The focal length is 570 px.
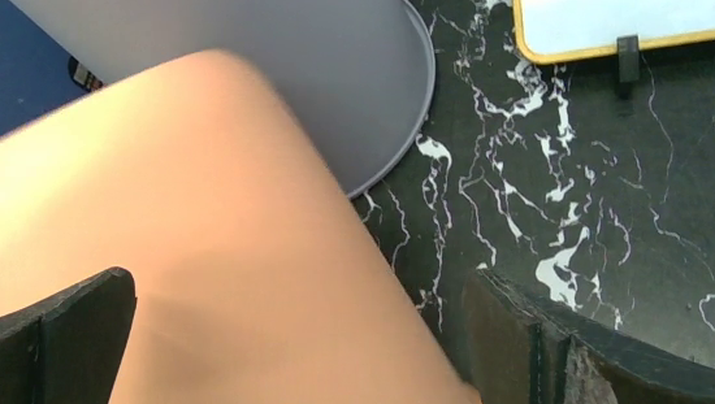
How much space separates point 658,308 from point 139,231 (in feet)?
1.075

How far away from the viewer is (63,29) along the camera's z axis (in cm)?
29.8

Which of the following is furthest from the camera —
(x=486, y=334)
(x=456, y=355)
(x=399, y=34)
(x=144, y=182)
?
(x=399, y=34)

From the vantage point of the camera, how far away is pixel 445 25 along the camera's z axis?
19.81 inches

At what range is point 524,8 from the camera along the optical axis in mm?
424

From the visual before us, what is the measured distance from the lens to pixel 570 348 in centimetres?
9.1

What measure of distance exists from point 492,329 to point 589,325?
27 mm

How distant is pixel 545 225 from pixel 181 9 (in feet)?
0.923

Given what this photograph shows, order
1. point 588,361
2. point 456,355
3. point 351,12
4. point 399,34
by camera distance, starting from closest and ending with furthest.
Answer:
point 588,361
point 351,12
point 456,355
point 399,34

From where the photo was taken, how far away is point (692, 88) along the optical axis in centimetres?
41.0

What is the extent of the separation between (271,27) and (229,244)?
17.5cm

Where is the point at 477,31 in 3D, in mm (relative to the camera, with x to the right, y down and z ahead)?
(102, -145, 489)

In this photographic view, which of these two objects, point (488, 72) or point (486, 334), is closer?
point (486, 334)

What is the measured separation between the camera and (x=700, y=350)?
351 mm

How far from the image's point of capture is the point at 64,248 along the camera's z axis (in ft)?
0.556

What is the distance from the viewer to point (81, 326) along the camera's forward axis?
112mm

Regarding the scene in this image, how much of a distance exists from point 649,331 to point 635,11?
21.9cm

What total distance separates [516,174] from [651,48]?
13.6 centimetres

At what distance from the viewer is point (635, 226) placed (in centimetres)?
38.9

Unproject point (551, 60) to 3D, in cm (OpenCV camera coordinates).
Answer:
(14.3, -10.4, 42.5)

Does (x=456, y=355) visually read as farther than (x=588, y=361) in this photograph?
Yes

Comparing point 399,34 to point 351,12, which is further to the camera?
point 399,34

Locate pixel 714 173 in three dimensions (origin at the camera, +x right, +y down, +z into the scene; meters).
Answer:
(0.237, -0.019, 0.385)
